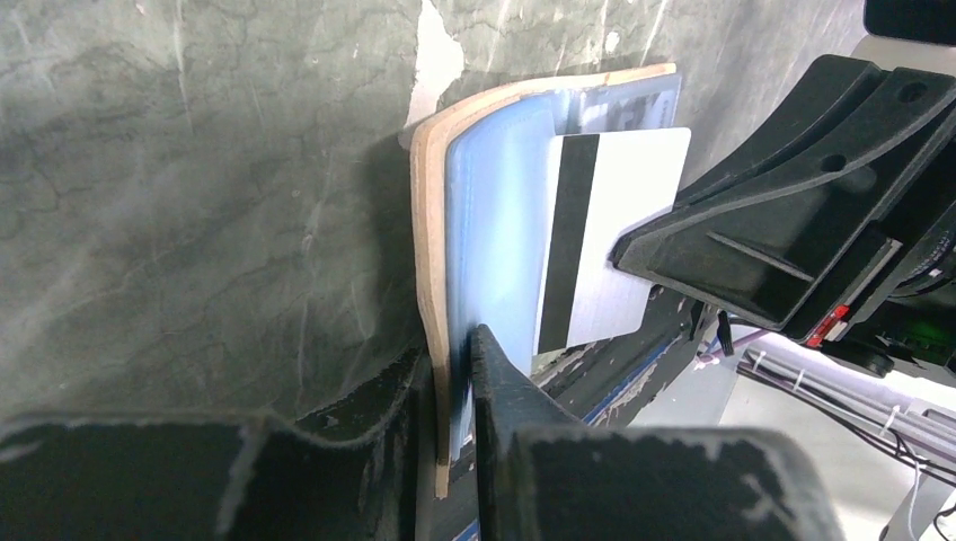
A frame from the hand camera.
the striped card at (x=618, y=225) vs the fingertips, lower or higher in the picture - higher
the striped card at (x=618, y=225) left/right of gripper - right
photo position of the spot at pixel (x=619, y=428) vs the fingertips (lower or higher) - lower
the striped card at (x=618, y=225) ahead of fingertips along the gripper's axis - 4.4 centimeters
